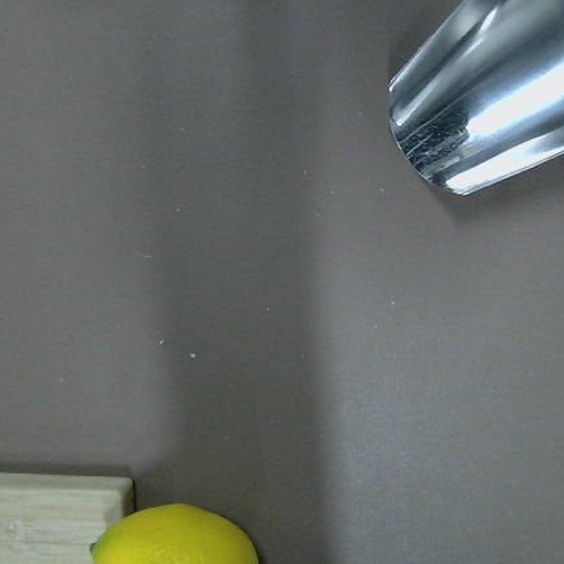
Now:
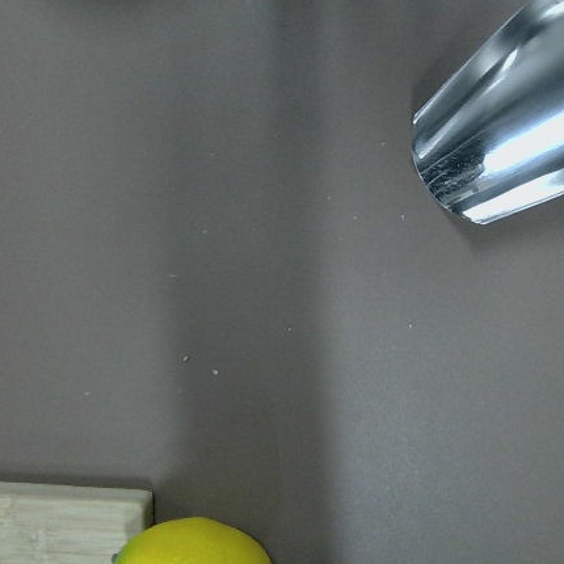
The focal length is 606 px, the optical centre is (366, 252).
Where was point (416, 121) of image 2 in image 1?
[392, 87]
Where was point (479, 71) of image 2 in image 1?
[457, 32]
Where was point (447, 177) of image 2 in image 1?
[428, 147]
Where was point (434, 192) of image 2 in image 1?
[414, 162]
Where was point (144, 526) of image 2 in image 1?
[124, 514]
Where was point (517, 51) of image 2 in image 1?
[496, 10]
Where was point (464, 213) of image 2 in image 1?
[446, 183]
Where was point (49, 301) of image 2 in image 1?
[20, 285]
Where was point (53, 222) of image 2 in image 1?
[21, 203]
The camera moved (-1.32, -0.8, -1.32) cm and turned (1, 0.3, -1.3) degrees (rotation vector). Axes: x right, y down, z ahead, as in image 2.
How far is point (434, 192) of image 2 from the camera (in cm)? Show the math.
In image 1: (414, 162)
Lens distortion: small
With the camera's turn undone = (414, 162) rotated by (-1, -0.3, 1.3) degrees = (413, 174)
Shift in x = 413 - 434 = -21 px
Pixels from centre = 413 - 366 = 47 px
Depth = (focal length * move right - pixels from centre * move ahead) / shift = (606 * (-1.32) - 47 * (-1.32)) / (-21) = (-799.92 - (-62.04)) / (-21) = -737.88 / (-21) = 35.1 cm
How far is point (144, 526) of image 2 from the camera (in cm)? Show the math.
In image 1: (124, 514)
Lens distortion: small
With the camera's turn undone = (124, 514) rotated by (-1, -0.3, 1.3) degrees = (112, 522)
Shift in x = 112 - 144 = -32 px
Pixels from centre = 112 - 366 = -254 px
Depth = (focal length * move right - pixels from centre * move ahead) / shift = (606 * (-1.32) - (-254) * (-1.32)) / (-32) = (-799.92 - 335.28) / (-32) = -1135.2 / (-32) = 35.5 cm
